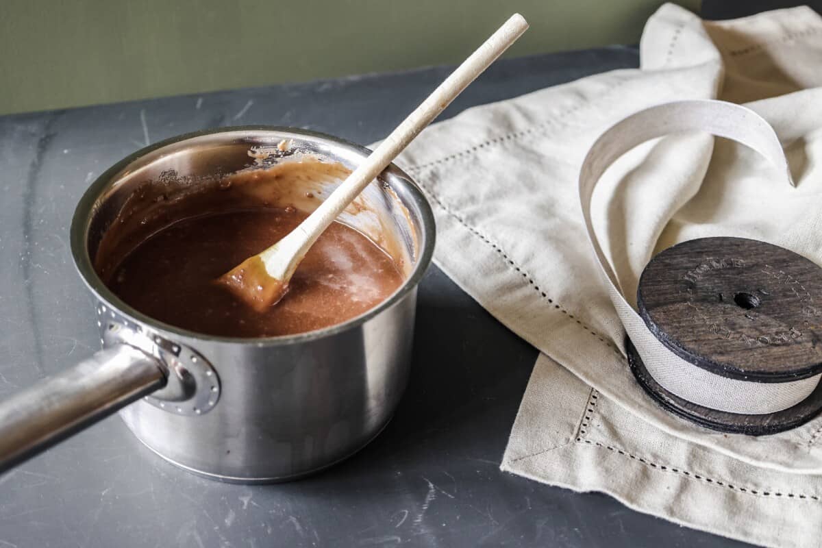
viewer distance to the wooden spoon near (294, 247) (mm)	670
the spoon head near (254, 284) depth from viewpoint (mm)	670
